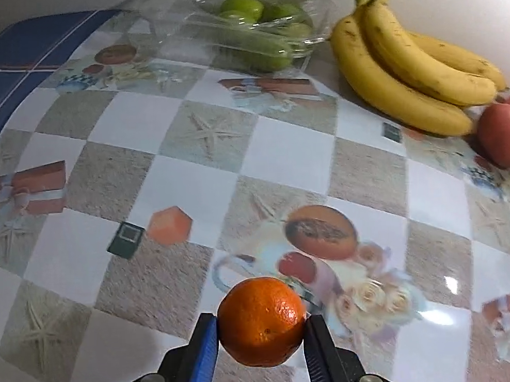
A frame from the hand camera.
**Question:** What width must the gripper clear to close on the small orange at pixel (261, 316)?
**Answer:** 3.4 cm

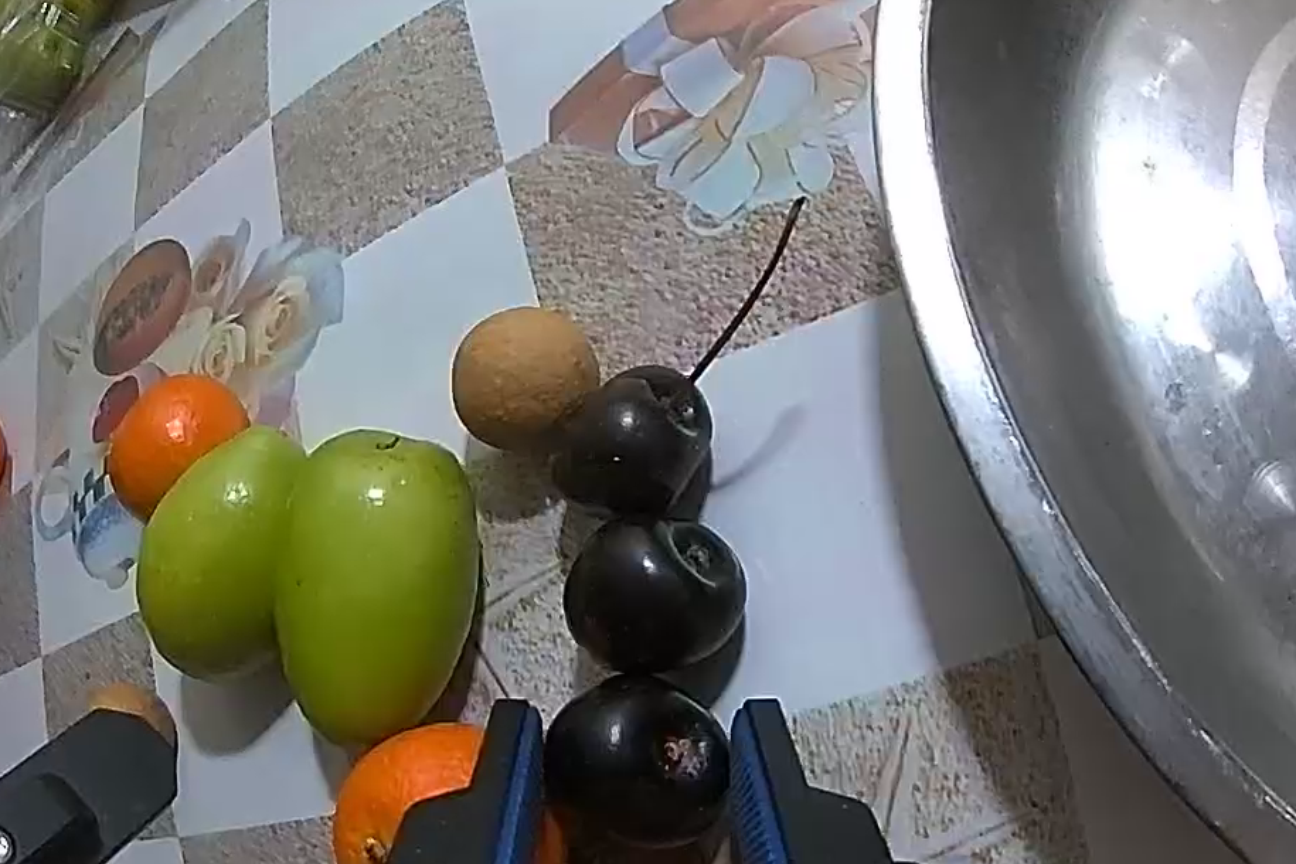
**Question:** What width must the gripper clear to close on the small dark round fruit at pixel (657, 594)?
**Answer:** 2.7 cm

